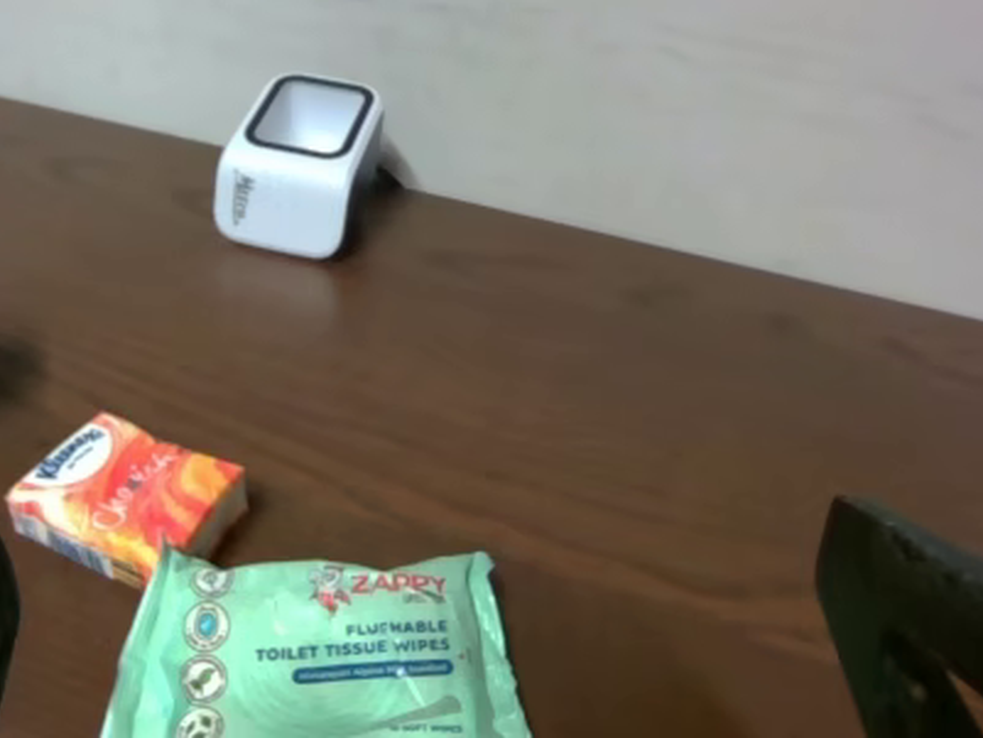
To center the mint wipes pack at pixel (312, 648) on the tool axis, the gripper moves 0.027 m to the left and 0.127 m down.
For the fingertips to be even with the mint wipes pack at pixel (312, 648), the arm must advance 0.103 m.
